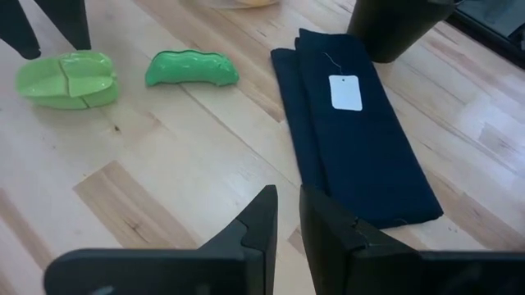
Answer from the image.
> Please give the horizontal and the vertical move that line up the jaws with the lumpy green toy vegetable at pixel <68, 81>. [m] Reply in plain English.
0.170 metres left and 0.032 metres up to line up with the lumpy green toy vegetable at pixel <68, 81>.
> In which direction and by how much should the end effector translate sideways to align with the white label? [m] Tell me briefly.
0.084 metres right to line up with the white label.
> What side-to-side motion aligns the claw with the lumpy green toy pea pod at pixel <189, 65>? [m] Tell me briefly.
Probably 0.085 metres left.
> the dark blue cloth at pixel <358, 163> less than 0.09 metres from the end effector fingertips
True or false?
false
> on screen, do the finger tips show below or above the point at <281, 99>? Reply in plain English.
In the photo, the finger tips are below the point at <281, 99>.
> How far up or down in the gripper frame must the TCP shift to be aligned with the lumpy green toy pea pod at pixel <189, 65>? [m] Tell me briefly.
That's 0.040 metres up, gripper frame.
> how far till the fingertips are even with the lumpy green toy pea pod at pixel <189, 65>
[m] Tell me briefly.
Roughly 0.180 metres.
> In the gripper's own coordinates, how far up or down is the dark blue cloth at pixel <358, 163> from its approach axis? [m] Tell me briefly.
You'd move 0.050 metres down.
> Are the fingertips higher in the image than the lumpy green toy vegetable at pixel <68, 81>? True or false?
False.
